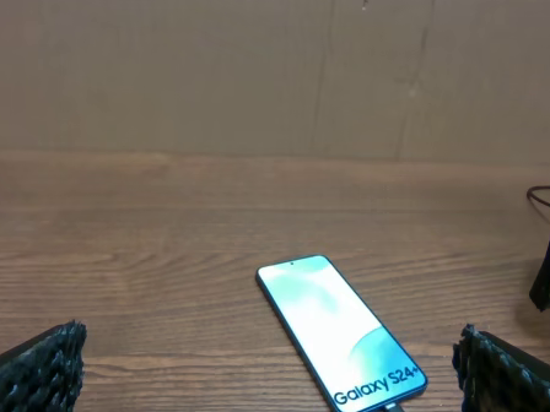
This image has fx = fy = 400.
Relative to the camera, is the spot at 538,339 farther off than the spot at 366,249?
nope
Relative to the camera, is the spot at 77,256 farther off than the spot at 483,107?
nope
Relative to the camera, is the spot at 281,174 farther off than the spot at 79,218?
yep
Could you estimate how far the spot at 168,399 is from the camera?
approx. 26.1 centimeters
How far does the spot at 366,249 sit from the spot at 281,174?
approx. 18.8 centimeters
